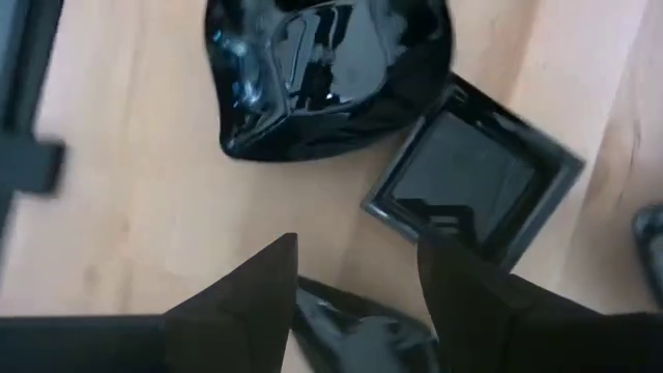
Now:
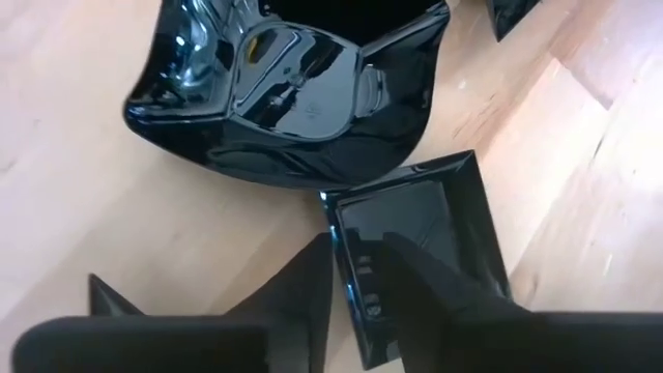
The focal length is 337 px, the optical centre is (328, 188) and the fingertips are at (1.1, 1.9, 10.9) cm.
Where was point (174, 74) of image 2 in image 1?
[242, 96]
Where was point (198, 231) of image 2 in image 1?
[306, 207]
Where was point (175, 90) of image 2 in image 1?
[249, 110]
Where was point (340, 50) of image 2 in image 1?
[349, 10]
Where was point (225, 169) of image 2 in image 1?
[306, 156]
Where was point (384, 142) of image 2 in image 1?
[421, 73]
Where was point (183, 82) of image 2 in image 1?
[251, 99]
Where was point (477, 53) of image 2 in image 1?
out of view
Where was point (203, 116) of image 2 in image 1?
[272, 124]
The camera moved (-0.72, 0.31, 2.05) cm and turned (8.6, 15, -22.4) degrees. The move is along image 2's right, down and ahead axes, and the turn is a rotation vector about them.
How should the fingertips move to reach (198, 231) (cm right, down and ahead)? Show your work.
Same point in image 1: (306, 207)
Lens distortion: small
Without the rotation = (306, 207) rotated by (-8.6, -15, 22.4) degrees = (198, 231)
Parallax in x = 198 - 198 = 0 px, too small to triangulate
Depth by eye ≈ 11.3 cm
Right of the camera = (x - centre x) · depth / focal length = (198 - 328) · 11.3 / 337 = -4.4 cm
Down from the camera = (y - centre y) · depth / focal length = (231 - 188) · 11.3 / 337 = 1.4 cm
From the fingertips = (right, down, depth) - fingertips = (-4.4, 1.4, 11.3) - (1.1, 1.9, 10.9) = (-5.5, -0.5, 0.4) cm
Between the fingers? no
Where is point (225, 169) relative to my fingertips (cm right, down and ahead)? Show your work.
Same point in image 1: (306, 156)
Lens distortion: small
Without the rotation = (306, 156) rotated by (-8.6, -15, 22.4) degrees = (221, 181)
Parallax in y = 181 - 169 = 12 px
Pixels from centre = 181 - 188 = -7 px
Depth = (focal length · move down - pixels from centre · move ahead) / parallax = (337 · 0.31 - (-7) · 2.05) / 12 = (104.47 - (-14.35)) / 12 = 118.82 / 12 = 9.9 cm
Right of the camera = (x - centre x) · depth / focal length = (225 - 328) · 9.9 / 337 = -3.0 cm
Down from the camera = (y - centre y) · depth / focal length = (169 - 188) · 9.9 / 337 = -0.6 cm
From the fingertips = (right, down, depth) - fingertips = (-3.0, -0.6, 9.9) - (1.1, 1.9, 10.9) = (-4.1, -2.5, -1.0) cm
Between the fingers? no
